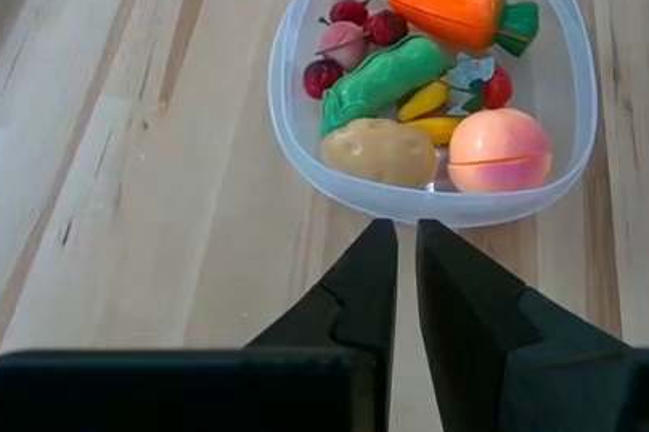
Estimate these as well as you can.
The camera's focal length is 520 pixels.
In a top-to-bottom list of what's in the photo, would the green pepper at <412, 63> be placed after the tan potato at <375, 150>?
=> no
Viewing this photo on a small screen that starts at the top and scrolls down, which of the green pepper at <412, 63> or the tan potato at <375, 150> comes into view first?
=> the green pepper
